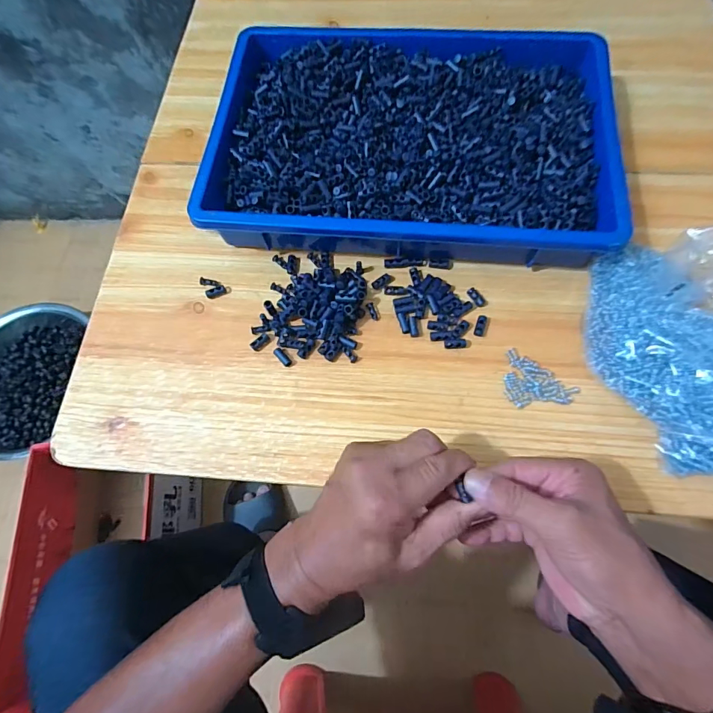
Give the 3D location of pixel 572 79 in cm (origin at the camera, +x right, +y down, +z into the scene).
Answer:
(21.4, -27.3, 41.6)

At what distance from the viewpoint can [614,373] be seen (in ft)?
1.080

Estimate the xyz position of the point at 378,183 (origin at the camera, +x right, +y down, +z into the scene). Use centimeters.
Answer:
(2.0, -15.4, 37.6)

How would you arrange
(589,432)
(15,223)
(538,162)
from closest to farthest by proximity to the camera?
(589,432), (538,162), (15,223)

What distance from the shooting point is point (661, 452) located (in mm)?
322

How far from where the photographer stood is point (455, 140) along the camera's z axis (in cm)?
39.2

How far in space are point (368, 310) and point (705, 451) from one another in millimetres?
277

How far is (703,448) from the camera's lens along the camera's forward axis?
30.5cm

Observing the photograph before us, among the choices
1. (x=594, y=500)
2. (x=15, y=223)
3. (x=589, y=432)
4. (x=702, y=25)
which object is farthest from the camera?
(x=15, y=223)

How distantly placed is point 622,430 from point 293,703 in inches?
25.12

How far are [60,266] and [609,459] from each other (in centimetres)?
131.3

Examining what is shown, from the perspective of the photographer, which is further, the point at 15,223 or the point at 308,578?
the point at 15,223

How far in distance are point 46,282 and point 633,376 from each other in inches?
51.91

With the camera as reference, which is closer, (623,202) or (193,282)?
(623,202)

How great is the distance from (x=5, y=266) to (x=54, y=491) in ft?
2.323

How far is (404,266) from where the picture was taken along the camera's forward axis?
39.8 cm

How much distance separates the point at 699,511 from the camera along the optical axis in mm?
312

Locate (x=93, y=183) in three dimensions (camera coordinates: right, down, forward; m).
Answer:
(-0.613, -0.403, 0.982)

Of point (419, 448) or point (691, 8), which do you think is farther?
point (691, 8)

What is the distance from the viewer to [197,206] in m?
0.364

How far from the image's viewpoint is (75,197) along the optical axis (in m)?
1.039

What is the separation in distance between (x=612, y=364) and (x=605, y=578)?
0.539 ft

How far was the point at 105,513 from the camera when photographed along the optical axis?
0.814 meters
